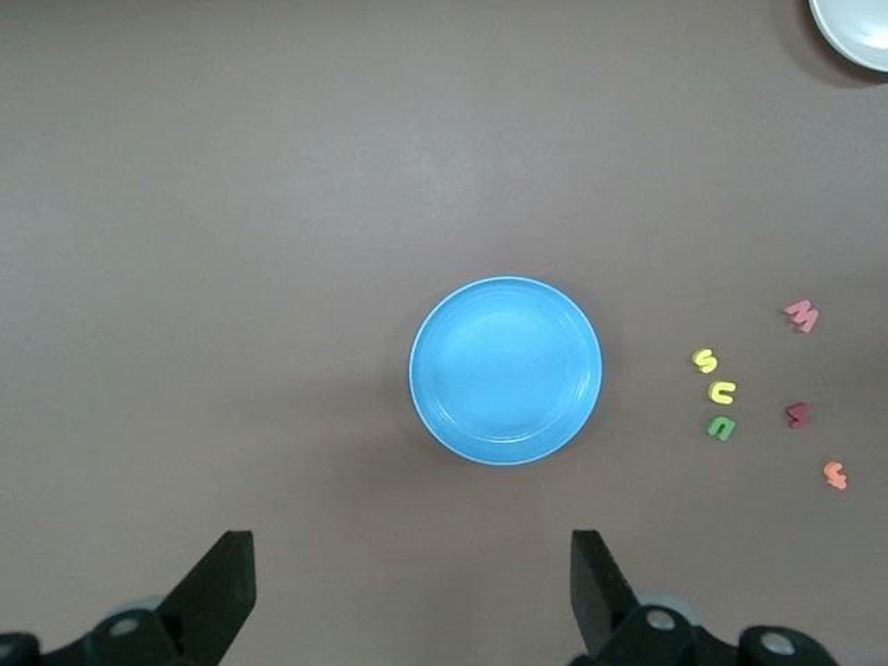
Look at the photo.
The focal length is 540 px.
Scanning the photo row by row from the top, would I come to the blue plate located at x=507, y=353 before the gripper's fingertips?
Yes.

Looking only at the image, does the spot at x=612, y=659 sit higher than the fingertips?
No.

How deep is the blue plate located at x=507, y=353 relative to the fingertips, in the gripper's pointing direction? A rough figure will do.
404 millimeters.

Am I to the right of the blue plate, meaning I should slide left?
No.

